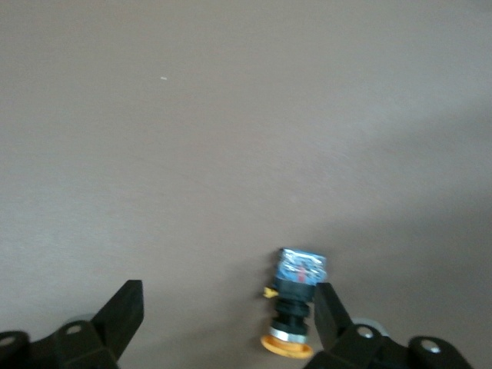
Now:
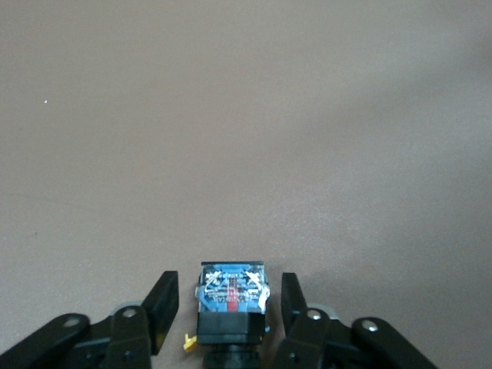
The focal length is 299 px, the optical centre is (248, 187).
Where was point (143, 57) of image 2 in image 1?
[245, 45]
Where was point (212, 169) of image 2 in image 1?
[292, 168]
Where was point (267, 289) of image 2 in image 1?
[324, 272]
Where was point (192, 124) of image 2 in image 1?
[281, 124]
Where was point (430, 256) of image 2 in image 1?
[432, 265]
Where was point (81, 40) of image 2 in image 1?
[190, 14]
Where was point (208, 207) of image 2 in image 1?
[285, 198]
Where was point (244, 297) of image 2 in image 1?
[309, 275]
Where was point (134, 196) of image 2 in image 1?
[232, 178]
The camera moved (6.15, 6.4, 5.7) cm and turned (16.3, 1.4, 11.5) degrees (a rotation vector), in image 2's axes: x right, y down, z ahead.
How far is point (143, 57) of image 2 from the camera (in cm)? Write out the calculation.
Match in image 1: (245, 45)
Lens distortion: small
Corrected for the turn = (245, 45) rotated by (-16.3, -1.4, -11.5) degrees = (220, 142)
Disparity in y = 142 - 57 = 85 px
Pixels from centre = 142 - 187 = -45 px
Depth = (focal length · move down - pixels from centre · move ahead) / disparity = (299 · 6.4 - (-45) · 5.7) / 85 = (1913.6 - (-256.5)) / 85 = 2170.1 / 85 = 25.5 cm
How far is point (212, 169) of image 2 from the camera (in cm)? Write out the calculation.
Match in image 1: (292, 168)
Lens distortion: small
Corrected for the turn = (292, 168) rotated by (-16.3, -1.4, -11.5) degrees = (289, 246)
Disparity in x = 289 - 212 = 77 px
Pixels from centre = 289 - 248 = 41 px
Depth = (focal length · move right - pixels from centre · move ahead) / disparity = (299 · 6.15 - 41 · 5.7) / 77 = (1838.85 - 233.7) / 77 = 1605.15 / 77 = 20.8 cm
